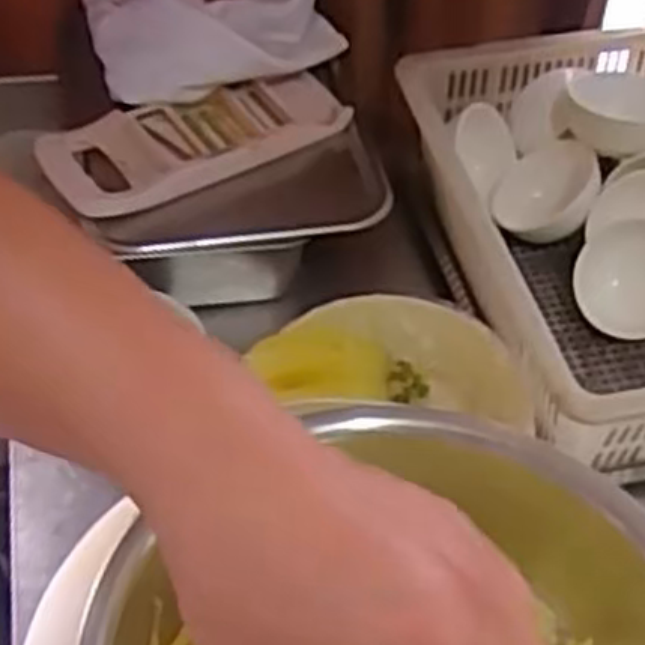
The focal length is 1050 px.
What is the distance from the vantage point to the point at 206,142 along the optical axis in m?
1.095

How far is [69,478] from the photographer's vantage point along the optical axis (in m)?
0.929

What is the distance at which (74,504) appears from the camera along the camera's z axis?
91.1 cm

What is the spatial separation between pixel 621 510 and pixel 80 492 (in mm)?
475

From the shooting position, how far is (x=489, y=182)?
1.198 m

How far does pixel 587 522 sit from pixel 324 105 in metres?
0.565

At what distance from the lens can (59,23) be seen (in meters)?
1.192

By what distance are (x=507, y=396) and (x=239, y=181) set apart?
34.8cm

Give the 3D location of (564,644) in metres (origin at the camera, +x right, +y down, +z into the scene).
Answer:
(0.170, 0.226, 0.716)

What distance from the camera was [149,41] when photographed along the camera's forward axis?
3.684ft

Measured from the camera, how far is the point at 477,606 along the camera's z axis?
303mm

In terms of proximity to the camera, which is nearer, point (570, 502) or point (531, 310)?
point (570, 502)

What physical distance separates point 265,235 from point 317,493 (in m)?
0.713

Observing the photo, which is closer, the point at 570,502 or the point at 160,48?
the point at 570,502

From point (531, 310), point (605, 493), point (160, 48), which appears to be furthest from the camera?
point (160, 48)

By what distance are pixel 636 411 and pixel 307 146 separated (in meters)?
0.456

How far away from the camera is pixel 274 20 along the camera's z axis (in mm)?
1221

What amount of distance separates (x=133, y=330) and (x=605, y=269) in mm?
775

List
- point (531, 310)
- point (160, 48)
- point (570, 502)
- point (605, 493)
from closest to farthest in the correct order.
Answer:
point (605, 493) → point (570, 502) → point (531, 310) → point (160, 48)

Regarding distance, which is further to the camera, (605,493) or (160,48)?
(160,48)

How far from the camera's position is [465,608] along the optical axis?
298 millimetres

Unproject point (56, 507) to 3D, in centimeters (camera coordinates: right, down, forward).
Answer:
(-23.5, 16.3, 90.4)

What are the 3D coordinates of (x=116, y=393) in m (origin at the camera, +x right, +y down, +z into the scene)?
(-0.068, 0.024, 0.345)
